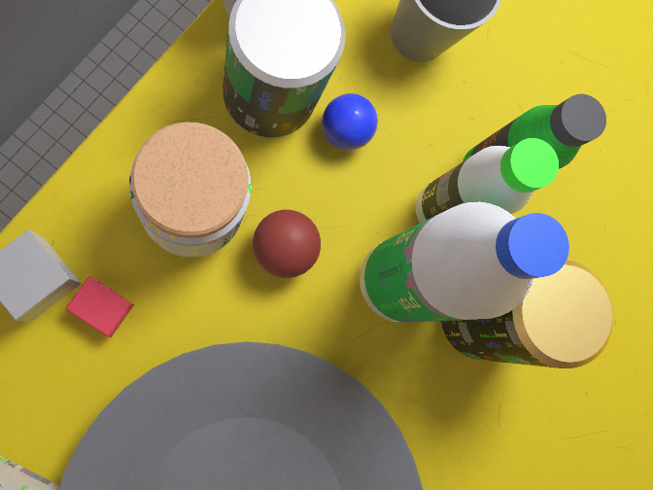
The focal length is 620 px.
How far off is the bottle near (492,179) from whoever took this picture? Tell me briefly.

About 15.4 inches.

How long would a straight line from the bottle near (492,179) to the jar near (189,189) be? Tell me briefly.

approx 7.3 inches

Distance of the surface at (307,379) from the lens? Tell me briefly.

About 17.8 inches.

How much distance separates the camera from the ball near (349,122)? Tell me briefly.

Maybe 18.1 inches.

